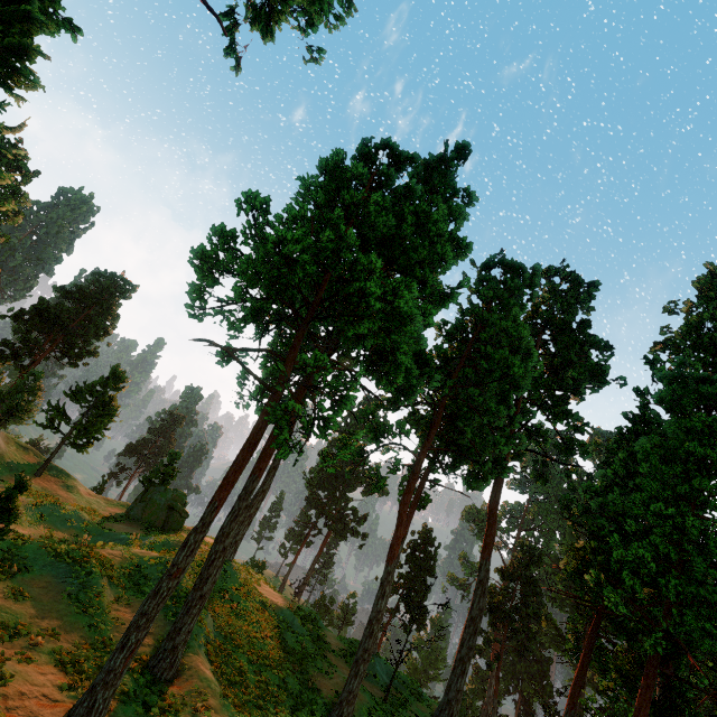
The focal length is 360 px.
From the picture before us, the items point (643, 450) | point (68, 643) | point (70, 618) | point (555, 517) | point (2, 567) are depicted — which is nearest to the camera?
point (68, 643)

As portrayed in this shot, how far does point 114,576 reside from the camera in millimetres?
16969

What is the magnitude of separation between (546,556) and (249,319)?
82745 millimetres

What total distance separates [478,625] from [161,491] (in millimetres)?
27782

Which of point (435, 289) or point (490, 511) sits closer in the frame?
point (435, 289)

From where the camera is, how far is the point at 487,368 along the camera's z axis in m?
21.6

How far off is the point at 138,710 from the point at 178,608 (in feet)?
19.6

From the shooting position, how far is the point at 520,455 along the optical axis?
117 feet

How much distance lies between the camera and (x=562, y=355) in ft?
110

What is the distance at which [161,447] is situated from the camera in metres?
69.3

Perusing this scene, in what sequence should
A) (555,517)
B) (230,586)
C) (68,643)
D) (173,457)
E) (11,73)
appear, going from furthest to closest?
(555,517) > (173,457) > (230,586) > (68,643) > (11,73)

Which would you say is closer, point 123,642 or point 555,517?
point 123,642

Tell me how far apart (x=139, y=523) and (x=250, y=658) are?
1876cm

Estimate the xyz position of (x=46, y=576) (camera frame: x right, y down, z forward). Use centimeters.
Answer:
(-1339, 935, 1539)

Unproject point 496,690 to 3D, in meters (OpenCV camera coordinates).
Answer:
(16.43, 39.44, 42.56)

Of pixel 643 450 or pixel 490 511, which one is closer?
pixel 643 450

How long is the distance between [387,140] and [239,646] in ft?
84.3

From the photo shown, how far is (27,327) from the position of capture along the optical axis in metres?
44.6

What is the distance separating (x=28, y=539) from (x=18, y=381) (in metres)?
26.2

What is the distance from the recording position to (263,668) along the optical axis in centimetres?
1736

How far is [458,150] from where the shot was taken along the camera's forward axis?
890 inches

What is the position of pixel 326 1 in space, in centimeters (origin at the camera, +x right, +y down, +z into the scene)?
(-190, -2123, 2133)

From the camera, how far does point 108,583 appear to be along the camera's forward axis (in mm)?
16406
